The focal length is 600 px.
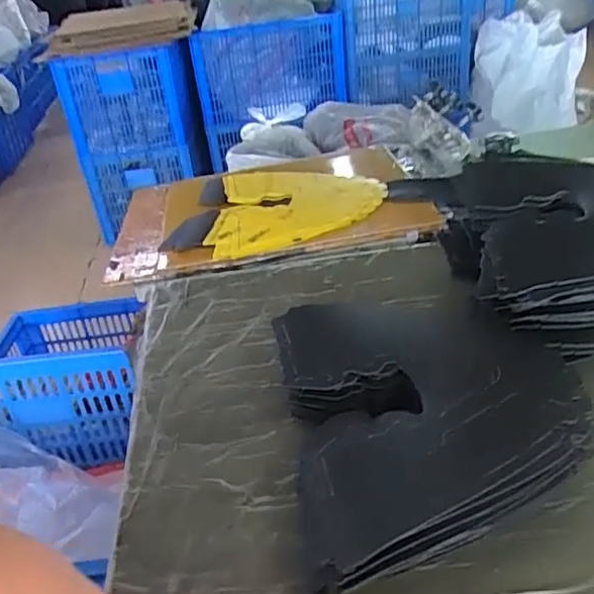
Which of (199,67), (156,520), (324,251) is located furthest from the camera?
(199,67)

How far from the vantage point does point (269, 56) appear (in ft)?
7.15

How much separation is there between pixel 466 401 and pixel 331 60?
85.52 inches

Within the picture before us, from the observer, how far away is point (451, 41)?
2443 mm

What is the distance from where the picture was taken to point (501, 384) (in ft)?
1.49

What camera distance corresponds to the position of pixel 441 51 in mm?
2457

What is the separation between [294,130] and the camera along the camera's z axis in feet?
4.67

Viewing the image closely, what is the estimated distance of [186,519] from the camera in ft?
1.49

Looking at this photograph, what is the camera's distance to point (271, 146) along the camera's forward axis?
135.0cm

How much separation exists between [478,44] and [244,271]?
221.4cm

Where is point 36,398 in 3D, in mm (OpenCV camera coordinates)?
(-422, 165, 969)

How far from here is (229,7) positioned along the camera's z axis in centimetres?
204.0

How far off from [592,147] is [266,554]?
95.6 centimetres

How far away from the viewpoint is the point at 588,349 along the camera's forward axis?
55.7 cm

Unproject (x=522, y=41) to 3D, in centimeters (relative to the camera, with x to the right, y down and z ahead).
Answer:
(91.3, -103.2, 240.9)

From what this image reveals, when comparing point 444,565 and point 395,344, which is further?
point 395,344

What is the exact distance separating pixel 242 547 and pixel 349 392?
0.461 ft

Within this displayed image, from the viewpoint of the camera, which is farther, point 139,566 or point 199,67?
point 199,67

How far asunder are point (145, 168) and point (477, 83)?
1.52 m

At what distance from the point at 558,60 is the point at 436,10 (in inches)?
22.33

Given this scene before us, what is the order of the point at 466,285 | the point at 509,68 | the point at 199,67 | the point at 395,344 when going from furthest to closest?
the point at 509,68 > the point at 199,67 > the point at 466,285 > the point at 395,344

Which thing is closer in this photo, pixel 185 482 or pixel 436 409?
pixel 436 409

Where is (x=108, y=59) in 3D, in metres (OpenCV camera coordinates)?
(-0.628, -0.793, 1.979)
